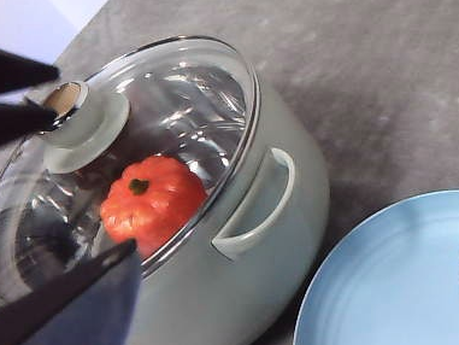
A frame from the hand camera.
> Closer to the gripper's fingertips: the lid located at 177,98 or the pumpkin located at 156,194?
the pumpkin
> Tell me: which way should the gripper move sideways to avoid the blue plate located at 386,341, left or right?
left
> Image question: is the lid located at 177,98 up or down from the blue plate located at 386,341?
up
